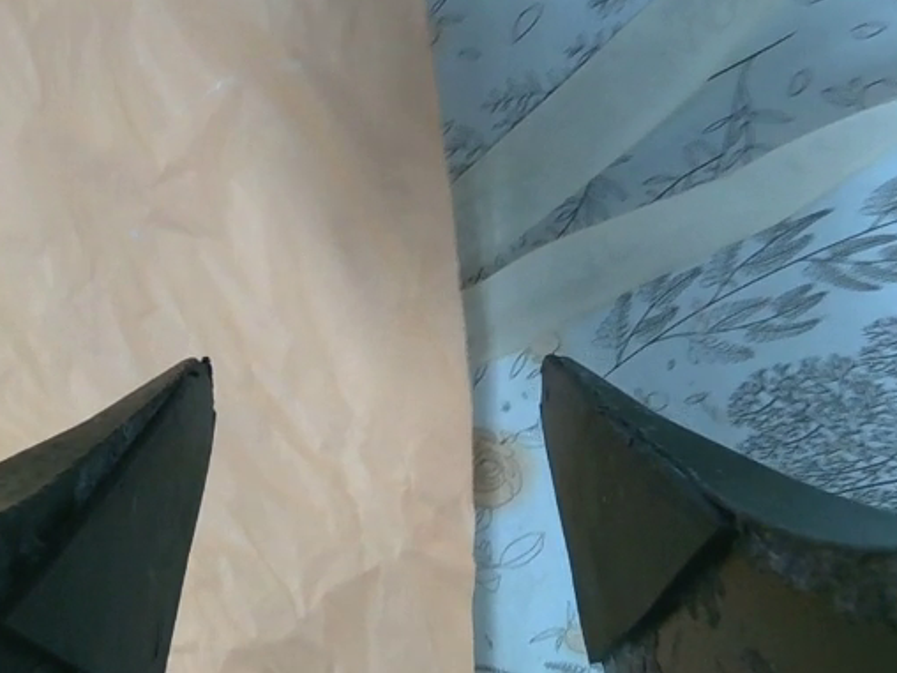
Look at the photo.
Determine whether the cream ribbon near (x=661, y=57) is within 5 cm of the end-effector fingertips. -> Nope
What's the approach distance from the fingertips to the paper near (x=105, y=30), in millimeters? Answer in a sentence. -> Looking down the gripper's axis, the fingertips are behind the paper near (x=105, y=30) by 111 mm.
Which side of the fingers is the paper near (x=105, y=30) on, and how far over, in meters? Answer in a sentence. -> For the fingers to line up with the paper near (x=105, y=30), the hand should shift 0.078 m to the left.
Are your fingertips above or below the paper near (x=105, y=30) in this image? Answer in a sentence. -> In the image, the fingertips are below the paper near (x=105, y=30).
